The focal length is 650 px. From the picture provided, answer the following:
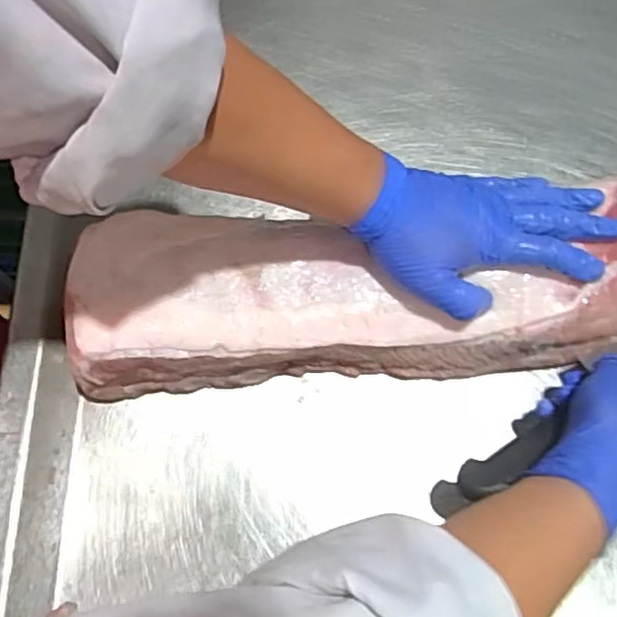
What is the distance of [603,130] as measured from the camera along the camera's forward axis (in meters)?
0.551

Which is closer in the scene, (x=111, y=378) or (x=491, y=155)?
(x=111, y=378)

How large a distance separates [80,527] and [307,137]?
0.978 ft

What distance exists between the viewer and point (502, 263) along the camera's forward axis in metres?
0.432

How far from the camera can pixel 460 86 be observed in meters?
0.577

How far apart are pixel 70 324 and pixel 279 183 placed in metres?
0.179

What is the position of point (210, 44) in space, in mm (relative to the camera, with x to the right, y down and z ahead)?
(-43, -115, 288)

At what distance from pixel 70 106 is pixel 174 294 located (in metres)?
0.182

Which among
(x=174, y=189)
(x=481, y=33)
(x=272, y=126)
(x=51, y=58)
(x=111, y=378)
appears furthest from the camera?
(x=481, y=33)

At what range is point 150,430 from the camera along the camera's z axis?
1.567ft

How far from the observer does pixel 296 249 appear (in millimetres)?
455

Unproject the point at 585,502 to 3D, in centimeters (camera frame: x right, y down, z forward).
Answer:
(13.9, 9.7, 31.9)

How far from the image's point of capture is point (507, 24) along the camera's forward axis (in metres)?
0.602

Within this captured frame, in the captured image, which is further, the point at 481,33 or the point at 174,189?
the point at 481,33

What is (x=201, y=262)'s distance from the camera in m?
0.451

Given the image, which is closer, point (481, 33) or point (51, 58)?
point (51, 58)

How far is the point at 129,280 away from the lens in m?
0.440

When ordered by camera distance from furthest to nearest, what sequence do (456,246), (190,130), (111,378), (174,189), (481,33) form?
(481,33), (174,189), (111,378), (456,246), (190,130)

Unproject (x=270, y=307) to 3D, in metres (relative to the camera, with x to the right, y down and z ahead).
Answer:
(-0.025, -0.001, 0.439)

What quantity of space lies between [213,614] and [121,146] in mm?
199

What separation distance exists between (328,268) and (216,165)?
129mm

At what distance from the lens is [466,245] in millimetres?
413

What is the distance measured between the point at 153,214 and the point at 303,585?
11.31 inches
